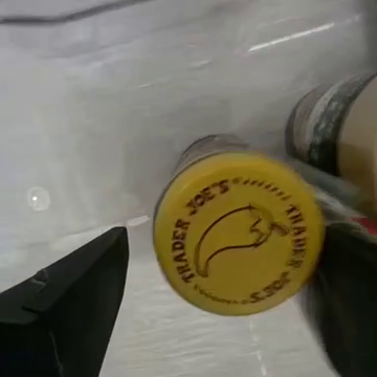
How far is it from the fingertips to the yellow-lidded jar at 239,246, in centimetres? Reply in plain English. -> About 1.4 cm from the yellow-lidded jar at 239,246.
